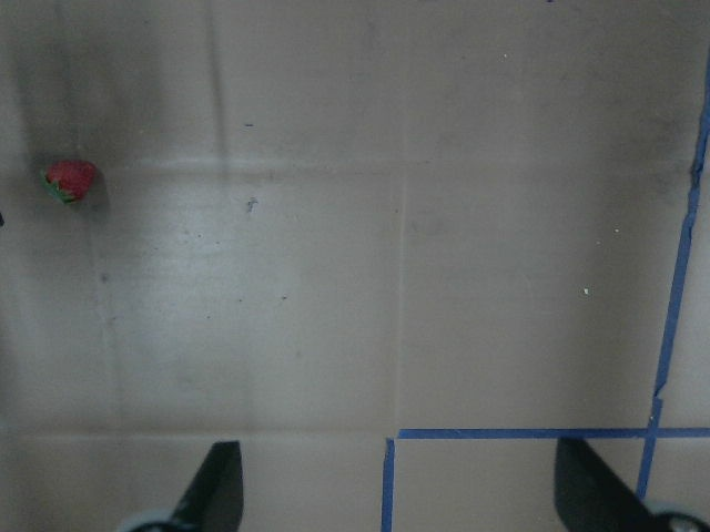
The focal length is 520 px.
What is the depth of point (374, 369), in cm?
44.7
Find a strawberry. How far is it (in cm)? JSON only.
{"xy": [68, 180], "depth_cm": 38.0}
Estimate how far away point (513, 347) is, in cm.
44.2
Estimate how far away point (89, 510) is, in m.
0.483
